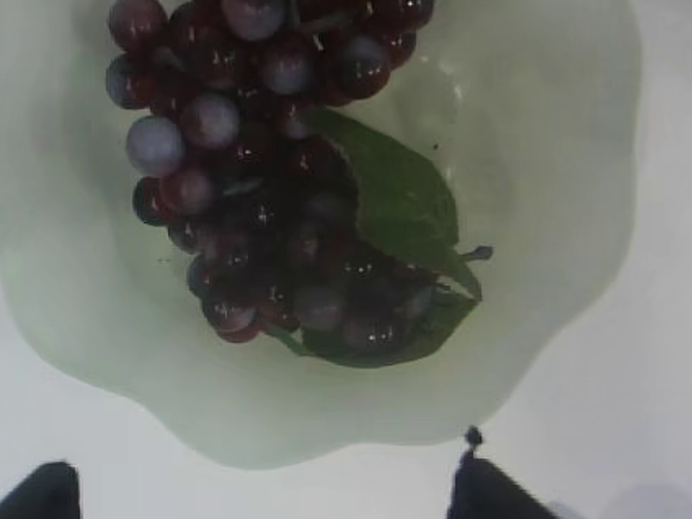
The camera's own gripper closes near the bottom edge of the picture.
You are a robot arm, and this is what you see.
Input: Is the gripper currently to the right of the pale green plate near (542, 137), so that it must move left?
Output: no
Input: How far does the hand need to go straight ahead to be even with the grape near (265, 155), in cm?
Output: roughly 15.3 centimeters
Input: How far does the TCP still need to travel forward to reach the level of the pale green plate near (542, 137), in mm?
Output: roughly 190 millimeters
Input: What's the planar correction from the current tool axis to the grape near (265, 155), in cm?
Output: right by 0.2 centimeters, up by 2.6 centimeters
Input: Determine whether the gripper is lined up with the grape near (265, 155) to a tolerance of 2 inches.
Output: yes
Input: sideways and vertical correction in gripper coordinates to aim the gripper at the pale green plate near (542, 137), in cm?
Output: right by 10.1 centimeters, up by 2.5 centimeters
